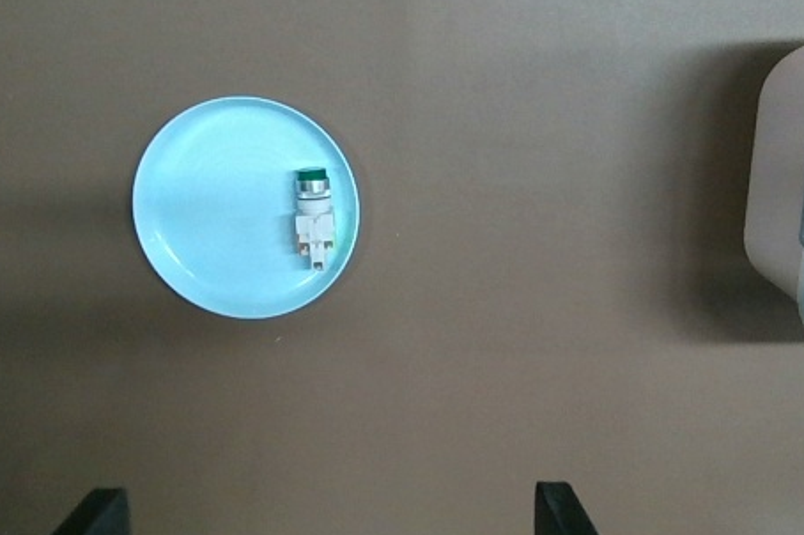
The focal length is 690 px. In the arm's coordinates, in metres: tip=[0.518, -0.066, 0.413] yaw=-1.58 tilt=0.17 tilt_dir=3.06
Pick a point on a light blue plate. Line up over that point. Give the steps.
Light blue plate: at (215, 181)
Where the gripper would land: (372, 185)
Offset right in the image ≈ -0.130 m
Offset up in the image ≈ 0.006 m
Image right, in the arm's axes = (cos(yaw), sin(yaw)) = (cos(-1.58), sin(-1.58)) = (-0.009, -1.000)
Image up, in the arm's axes = (-sin(yaw), cos(yaw)) = (1.000, -0.009)
Move = offset right · image right + offset up · image up = -0.130 · (-0.009, -1.000) + 0.006 · (1.000, -0.009) = (0.007, 0.130) m
Target = tip + move = (0.518, -0.066) + (0.007, 0.130) = (0.525, 0.064) m
Length of the move = √(0.007² + 0.130²) = 0.130 m
Lined up to begin with (within 0.02 m)? 0.130 ≥ 0.02, so no
